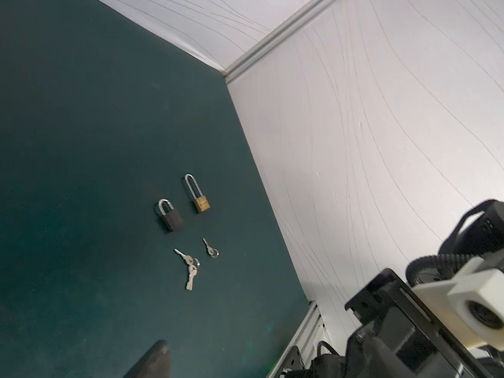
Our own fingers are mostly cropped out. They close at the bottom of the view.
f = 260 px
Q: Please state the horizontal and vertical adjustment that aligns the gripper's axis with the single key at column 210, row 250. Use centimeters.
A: 10.0 to the left, then 19.7 down
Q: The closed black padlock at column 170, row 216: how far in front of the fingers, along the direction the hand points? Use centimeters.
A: 31.3
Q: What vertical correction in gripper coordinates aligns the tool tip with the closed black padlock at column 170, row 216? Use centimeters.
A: 11.4 down
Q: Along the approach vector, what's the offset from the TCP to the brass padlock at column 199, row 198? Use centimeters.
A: 39.0
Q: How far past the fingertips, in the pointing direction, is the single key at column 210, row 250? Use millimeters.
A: 344
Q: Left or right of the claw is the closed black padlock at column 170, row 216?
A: left
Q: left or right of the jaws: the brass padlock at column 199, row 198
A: left
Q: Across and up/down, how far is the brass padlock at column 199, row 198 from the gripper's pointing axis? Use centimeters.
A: 12.2 to the left, then 11.9 down
